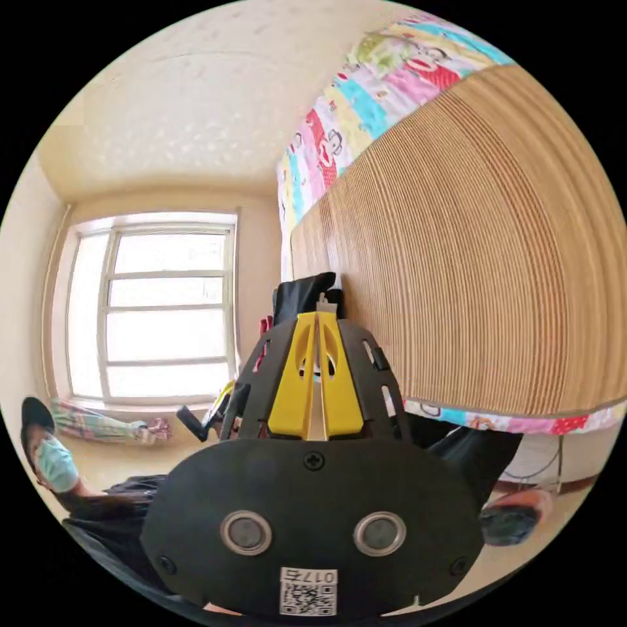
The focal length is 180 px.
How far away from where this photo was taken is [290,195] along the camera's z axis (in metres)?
1.094

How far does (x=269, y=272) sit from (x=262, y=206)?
30.69 inches

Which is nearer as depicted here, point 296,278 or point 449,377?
point 449,377

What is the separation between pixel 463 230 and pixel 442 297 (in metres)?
0.154

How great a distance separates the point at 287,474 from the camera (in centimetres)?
4.1

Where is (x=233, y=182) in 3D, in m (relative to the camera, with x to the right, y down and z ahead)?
(-0.802, -1.390, 1.438)

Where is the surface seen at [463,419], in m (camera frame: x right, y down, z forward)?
(0.346, 0.227, 0.301)

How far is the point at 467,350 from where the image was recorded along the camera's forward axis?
29.8 cm

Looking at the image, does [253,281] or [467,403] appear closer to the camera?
[467,403]

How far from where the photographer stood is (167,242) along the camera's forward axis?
150.3 centimetres

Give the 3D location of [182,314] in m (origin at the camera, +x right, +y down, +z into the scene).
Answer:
(-1.340, -0.066, 1.608)

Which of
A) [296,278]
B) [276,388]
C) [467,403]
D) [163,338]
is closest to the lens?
[276,388]

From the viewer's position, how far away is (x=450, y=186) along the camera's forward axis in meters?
0.273

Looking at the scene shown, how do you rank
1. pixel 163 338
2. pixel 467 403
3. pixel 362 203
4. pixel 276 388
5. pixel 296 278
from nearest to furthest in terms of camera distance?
pixel 276 388
pixel 467 403
pixel 362 203
pixel 296 278
pixel 163 338

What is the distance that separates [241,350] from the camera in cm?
166.4

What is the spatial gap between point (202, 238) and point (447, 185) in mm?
2155

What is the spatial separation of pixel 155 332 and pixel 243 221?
1467 millimetres

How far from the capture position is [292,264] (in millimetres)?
1102

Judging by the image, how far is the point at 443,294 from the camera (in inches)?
13.65

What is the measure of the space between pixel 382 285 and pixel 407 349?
0.645 ft

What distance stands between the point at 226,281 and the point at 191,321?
0.563m

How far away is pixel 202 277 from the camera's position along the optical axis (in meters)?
1.703

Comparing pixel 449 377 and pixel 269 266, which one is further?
pixel 269 266
